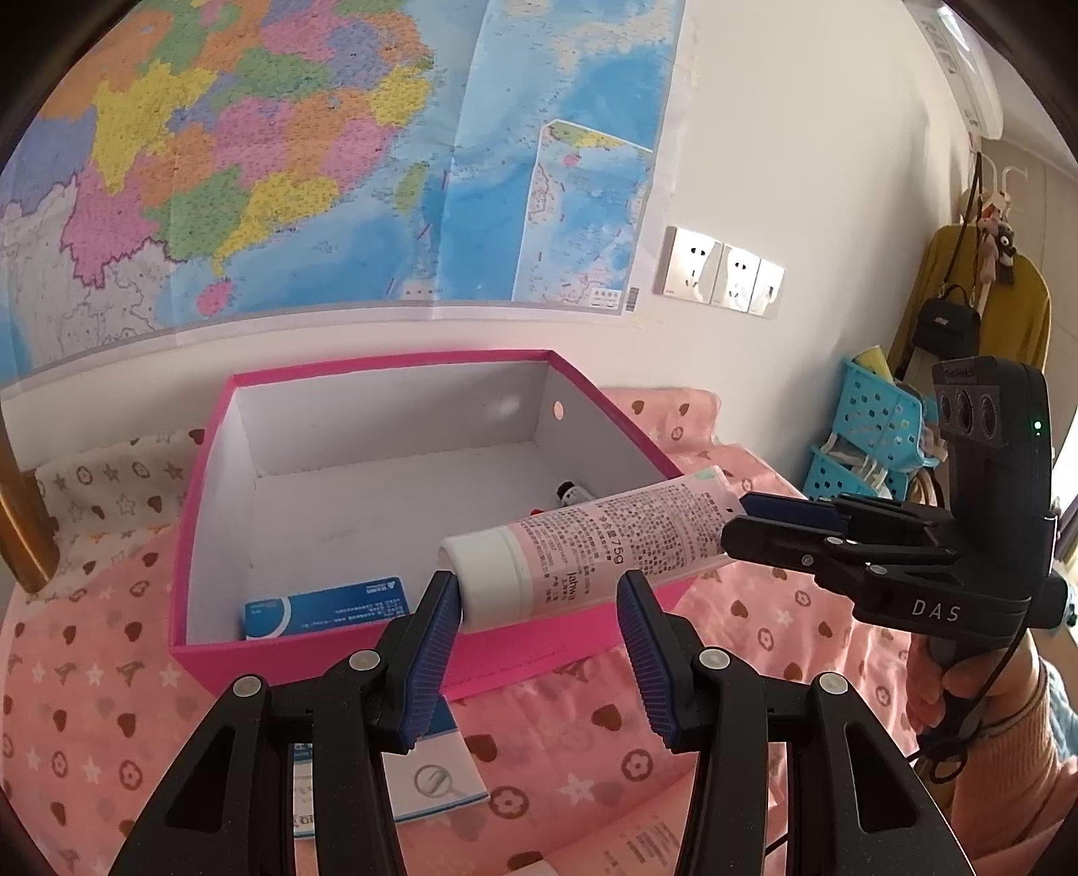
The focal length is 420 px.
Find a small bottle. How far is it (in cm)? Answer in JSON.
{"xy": [559, 560], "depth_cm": 12.9}
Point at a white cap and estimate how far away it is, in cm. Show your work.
Pixel: (480, 558)
Edge pixels: (469, 534), (501, 626)
Size in pixels = √((501 − 469)² + (626 − 534)²) = 97 px
Actual size ≈ 3.0 cm
Distance from the camera = focal length × actual size / size in pixels = 420 × 3.0 / 97 = 13.0 cm
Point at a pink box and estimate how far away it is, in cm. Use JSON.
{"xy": [335, 472], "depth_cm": 35.0}
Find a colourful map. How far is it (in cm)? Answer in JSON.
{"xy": [357, 144], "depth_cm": 21.8}
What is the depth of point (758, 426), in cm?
66.2
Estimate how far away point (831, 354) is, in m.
0.65
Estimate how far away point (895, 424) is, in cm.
60.5
